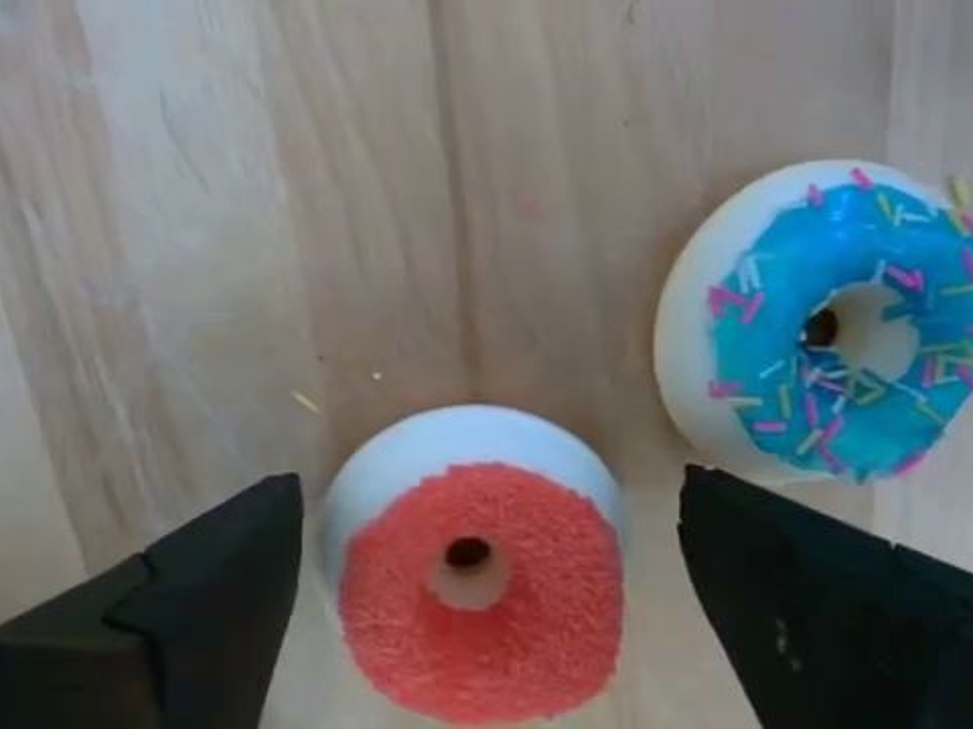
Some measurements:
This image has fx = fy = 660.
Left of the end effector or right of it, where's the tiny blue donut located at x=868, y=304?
Right.
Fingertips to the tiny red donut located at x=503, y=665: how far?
Approx. 29 mm.
